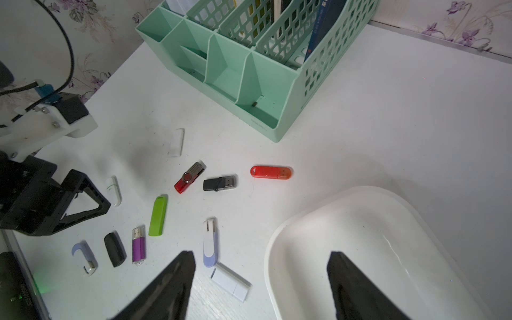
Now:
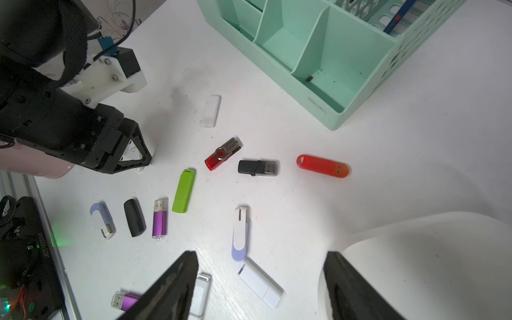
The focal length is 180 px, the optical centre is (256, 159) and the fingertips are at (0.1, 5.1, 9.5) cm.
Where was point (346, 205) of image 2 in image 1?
[292, 201]
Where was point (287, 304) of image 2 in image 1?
[254, 295]
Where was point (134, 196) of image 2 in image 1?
[113, 229]
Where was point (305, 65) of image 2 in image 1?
[246, 95]
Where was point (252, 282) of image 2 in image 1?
[223, 282]
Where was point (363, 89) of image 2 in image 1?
[285, 109]
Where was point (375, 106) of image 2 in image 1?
[307, 117]
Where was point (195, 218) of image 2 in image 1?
[170, 238]
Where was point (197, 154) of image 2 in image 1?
[167, 181]
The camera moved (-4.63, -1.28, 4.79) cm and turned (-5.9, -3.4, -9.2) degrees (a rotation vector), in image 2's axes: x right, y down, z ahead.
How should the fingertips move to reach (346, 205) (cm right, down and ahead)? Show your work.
In image 1: (292, 201)
Lens distortion: small
Corrected for the turn = (292, 201) rotated by (5.9, 3.4, 9.2) degrees = (297, 188)
Disparity in x = 297 - 346 = -49 px
Pixels from centre = 297 - 256 = 41 px
Depth = (focal length * move right - pixels from centre * move ahead) / disparity = (180 * (-4.63) - 41 * 4.79) / (-49) = (-833.4 - 196.39) / (-49) = -1029.79 / (-49) = 21.0 cm
Right of the camera: about 10.5 cm
Down from the camera: about 5.1 cm
Offset = (right, down, depth) - fingertips = (10.5, 5.1, 21.0) - (0.1, 5.1, 9.5) = (10.4, 0.0, 11.5) cm
Between the fingers? no
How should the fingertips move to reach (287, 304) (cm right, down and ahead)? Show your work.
In image 1: (254, 295)
Lens distortion: small
Corrected for the turn = (254, 295) rotated by (5.9, 3.4, 9.2) degrees = (246, 267)
Disparity in x = 246 - 287 = -41 px
Pixels from centre = 246 - 256 = -10 px
Depth = (focal length * move right - pixels from centre * move ahead) / disparity = (180 * (-4.63) - (-10) * 4.79) / (-41) = (-833.4 - (-47.9)) / (-41) = -785.5 / (-41) = 19.2 cm
Right of the camera: about 3.3 cm
Down from the camera: about 14.5 cm
Offset = (right, down, depth) - fingertips = (3.3, 14.5, 19.2) - (0.1, 5.1, 9.5) = (3.2, 9.4, 9.7) cm
Between the fingers? no
